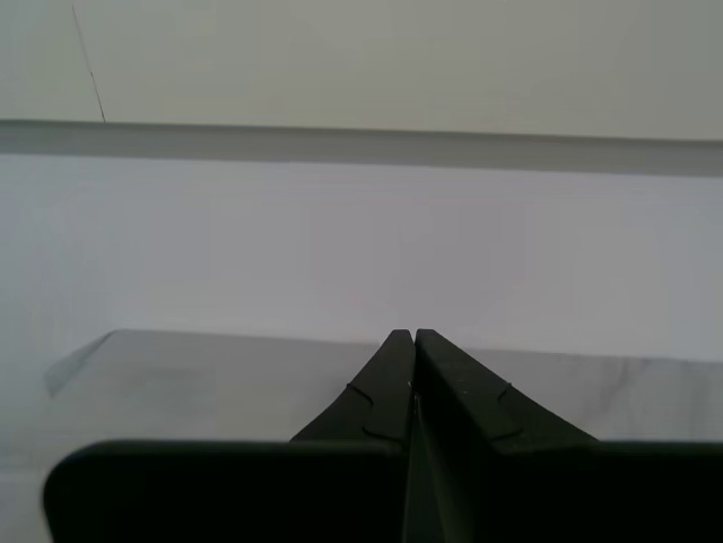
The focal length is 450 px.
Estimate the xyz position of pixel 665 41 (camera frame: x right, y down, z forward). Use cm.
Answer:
(23.4, -18.6, 34.8)

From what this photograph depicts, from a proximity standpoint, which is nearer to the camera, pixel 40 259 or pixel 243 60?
pixel 243 60

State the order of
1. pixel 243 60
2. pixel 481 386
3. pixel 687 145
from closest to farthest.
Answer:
pixel 481 386, pixel 243 60, pixel 687 145

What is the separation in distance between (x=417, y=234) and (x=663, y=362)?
343mm

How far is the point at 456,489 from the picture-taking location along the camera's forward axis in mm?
72

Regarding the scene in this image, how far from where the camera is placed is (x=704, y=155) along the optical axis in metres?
0.427

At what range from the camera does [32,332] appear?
57.0cm

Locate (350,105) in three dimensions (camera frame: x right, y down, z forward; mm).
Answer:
(-18, -149, 388)

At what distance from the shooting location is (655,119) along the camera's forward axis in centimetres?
38.2

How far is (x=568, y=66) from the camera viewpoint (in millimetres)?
361

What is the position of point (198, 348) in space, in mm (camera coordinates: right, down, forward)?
(-223, 95, 570)

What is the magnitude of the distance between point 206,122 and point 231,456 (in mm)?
423

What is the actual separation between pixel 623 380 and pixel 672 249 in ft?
0.513

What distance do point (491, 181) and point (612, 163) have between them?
118 mm

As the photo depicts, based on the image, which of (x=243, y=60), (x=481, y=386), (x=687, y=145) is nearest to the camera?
(x=481, y=386)

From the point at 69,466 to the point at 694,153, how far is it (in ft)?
1.751

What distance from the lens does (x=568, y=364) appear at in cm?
52.6

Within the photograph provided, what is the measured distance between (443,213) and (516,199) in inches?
3.00

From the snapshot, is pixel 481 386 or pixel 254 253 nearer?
pixel 481 386

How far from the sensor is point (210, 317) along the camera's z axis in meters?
0.547

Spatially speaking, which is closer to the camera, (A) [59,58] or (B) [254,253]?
(A) [59,58]

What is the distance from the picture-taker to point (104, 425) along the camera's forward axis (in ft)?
1.544

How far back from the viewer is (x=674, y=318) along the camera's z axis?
513mm
